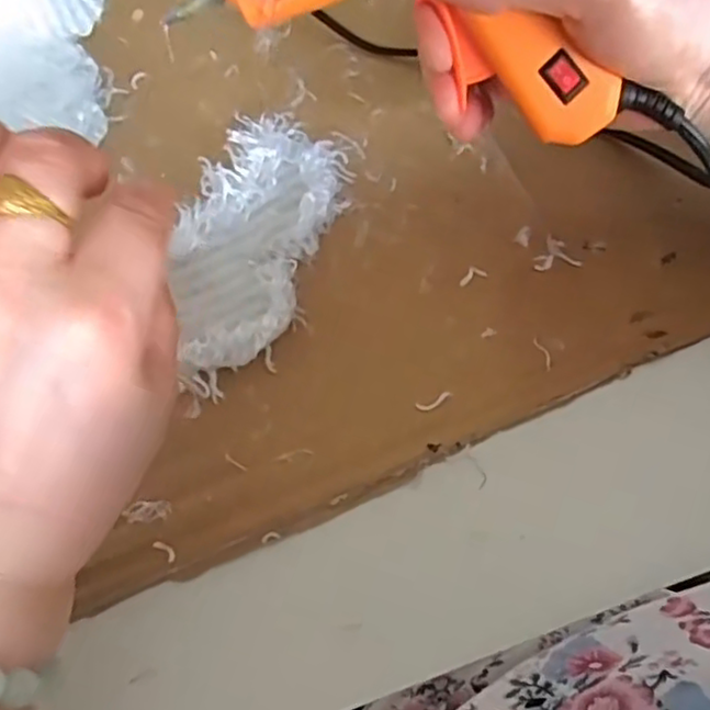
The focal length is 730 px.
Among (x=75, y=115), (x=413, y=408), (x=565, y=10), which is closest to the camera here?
(x=565, y=10)

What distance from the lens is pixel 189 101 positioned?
35.0 centimetres

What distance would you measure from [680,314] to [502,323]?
78 mm

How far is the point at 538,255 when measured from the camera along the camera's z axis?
12.27 inches

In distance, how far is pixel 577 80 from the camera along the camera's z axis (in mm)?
250

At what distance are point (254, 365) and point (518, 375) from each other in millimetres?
106

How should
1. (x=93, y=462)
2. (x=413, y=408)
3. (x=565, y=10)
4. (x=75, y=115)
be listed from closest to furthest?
1. (x=93, y=462)
2. (x=565, y=10)
3. (x=413, y=408)
4. (x=75, y=115)

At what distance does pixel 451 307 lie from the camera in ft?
0.991

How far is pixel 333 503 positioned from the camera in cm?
27.7

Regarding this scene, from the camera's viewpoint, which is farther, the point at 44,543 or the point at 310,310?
the point at 310,310

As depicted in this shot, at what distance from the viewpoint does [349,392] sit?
11.41 inches

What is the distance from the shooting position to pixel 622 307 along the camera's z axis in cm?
30.3

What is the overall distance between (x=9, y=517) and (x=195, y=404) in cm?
9.8

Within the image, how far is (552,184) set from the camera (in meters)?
0.326

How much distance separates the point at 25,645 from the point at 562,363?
212mm

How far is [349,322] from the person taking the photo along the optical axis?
11.79 inches

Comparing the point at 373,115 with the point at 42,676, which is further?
the point at 373,115

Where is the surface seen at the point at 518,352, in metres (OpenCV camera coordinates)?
(0.067, -0.001, 0.296)

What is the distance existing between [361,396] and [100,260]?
0.399 ft

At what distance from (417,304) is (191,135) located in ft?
0.434

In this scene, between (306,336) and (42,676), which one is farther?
(306,336)

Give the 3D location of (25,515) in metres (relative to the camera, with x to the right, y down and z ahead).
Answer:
(-0.087, 0.043, 0.199)

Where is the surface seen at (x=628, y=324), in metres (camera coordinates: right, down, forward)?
(0.115, -0.013, 0.301)
